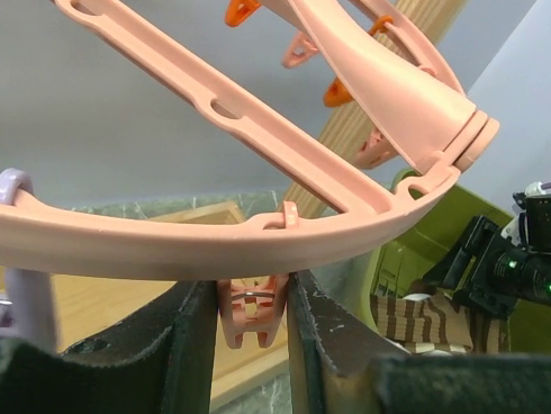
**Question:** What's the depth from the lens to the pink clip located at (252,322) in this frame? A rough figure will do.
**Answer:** About 0.13 meters.

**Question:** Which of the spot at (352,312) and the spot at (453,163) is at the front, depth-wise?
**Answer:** The spot at (453,163).

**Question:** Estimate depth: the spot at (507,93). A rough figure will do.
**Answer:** About 0.78 meters.

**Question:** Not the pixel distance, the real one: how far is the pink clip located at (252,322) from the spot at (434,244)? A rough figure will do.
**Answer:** About 0.66 meters.

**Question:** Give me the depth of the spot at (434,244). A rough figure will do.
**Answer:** About 0.73 meters.

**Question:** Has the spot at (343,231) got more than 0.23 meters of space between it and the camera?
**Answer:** No.

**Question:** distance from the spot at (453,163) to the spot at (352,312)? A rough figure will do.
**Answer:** About 0.32 meters.

